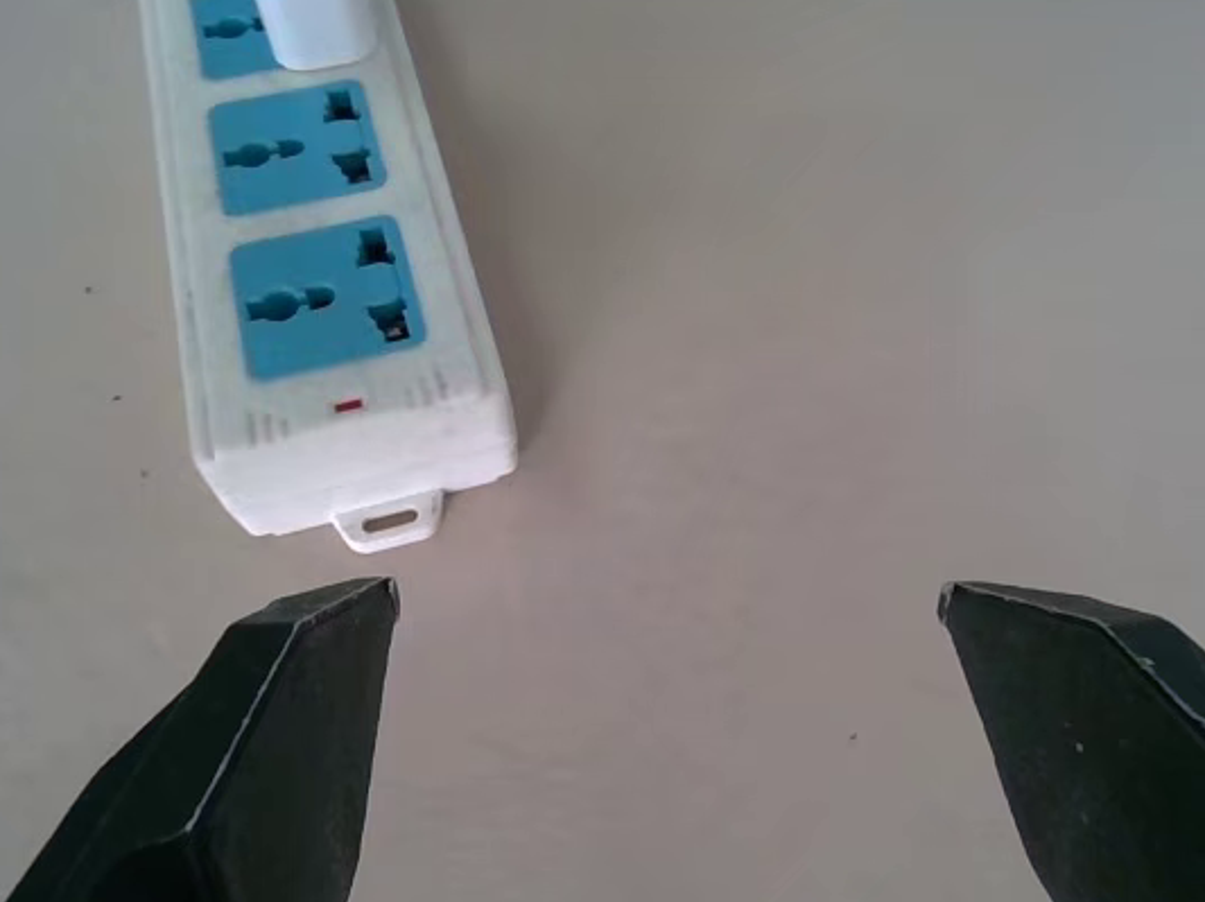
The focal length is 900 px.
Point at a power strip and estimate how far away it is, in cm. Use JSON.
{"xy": [344, 380], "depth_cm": 16.3}
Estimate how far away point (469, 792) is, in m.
0.17
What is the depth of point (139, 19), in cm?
25.0
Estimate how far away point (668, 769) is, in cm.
17.0
